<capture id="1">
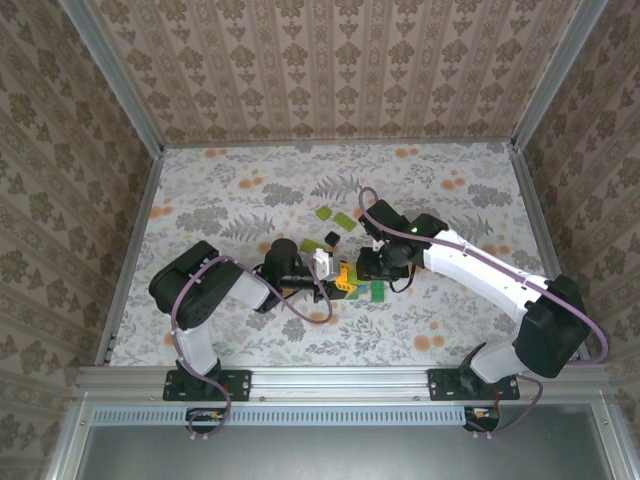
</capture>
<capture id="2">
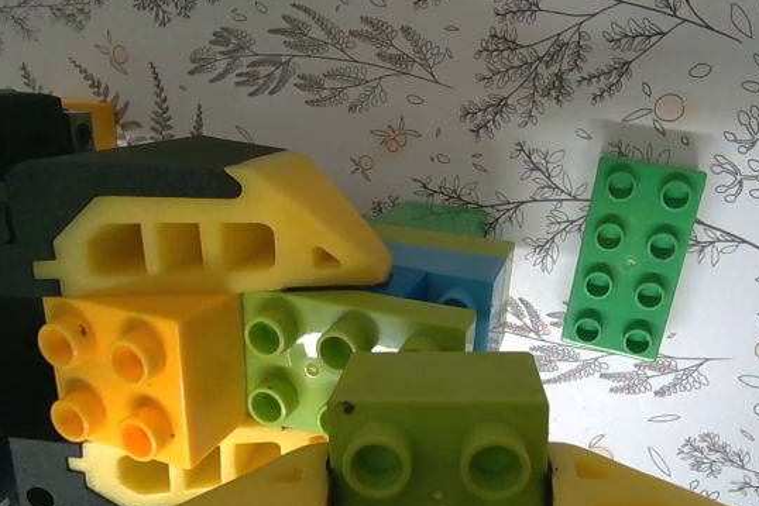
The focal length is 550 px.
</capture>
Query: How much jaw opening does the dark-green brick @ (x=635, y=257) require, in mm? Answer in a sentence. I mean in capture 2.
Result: Side to side, the width of the dark-green brick @ (x=635, y=257) is about 31 millimeters.
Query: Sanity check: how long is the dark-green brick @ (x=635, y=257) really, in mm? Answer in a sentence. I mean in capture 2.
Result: Along its longest axis, the dark-green brick @ (x=635, y=257) measures 62 millimeters.
